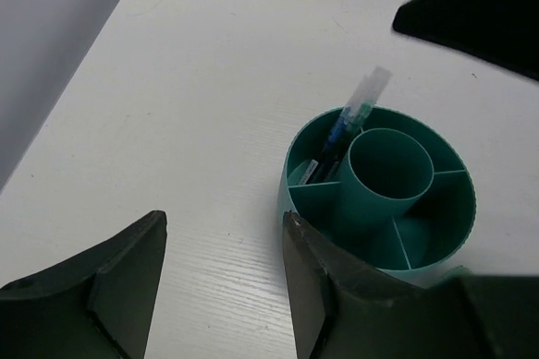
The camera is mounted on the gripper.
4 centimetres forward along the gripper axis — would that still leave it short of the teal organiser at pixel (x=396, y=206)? yes
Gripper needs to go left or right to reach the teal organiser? Confirmed: right.
